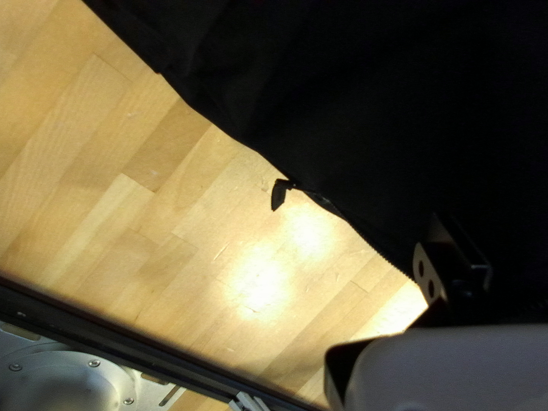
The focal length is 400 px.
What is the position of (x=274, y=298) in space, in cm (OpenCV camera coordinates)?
(0.1, 8.8, 37.7)

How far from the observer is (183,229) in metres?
0.326

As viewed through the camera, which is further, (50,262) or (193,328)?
(193,328)

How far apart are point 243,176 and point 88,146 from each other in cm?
11.0

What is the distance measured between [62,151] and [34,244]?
77mm

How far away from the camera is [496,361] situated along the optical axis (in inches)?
2.78

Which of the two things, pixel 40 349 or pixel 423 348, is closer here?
pixel 423 348

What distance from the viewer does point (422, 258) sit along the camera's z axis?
0.140 meters

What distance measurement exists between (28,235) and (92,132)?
3.63 inches

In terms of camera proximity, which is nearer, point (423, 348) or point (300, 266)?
point (423, 348)

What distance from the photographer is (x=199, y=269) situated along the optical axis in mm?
345

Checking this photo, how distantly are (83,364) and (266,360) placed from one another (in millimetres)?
167

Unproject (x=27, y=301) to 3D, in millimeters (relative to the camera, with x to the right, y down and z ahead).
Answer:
(-185, 73, 312)

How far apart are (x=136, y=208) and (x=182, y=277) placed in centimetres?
7.3

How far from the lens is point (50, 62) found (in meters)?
0.259

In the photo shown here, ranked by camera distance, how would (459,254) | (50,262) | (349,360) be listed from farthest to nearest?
(50,262) → (459,254) → (349,360)

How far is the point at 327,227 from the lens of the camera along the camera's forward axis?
355 mm

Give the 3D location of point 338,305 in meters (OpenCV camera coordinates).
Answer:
(0.066, 0.101, 0.399)

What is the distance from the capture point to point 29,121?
270 millimetres

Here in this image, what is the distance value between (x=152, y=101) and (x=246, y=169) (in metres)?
0.083

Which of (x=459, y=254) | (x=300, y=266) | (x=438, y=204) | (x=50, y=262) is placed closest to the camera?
(x=459, y=254)

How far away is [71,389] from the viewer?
320mm

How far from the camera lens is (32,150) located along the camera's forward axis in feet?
0.911
